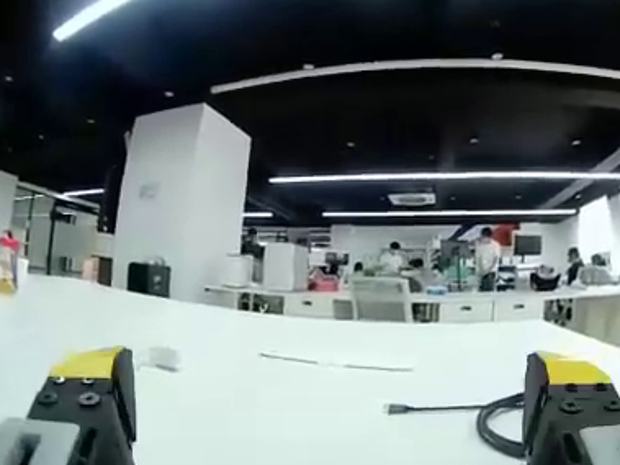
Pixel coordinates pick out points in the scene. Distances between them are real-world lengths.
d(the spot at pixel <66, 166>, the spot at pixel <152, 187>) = 10.9 ft
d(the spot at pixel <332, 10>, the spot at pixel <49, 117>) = 13.3 ft
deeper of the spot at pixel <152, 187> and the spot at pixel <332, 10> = The spot at pixel <152, 187>
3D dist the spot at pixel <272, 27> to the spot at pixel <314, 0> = 1.5 ft
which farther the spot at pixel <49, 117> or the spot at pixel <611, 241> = The spot at pixel <611, 241>
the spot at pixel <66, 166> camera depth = 16.6 ft
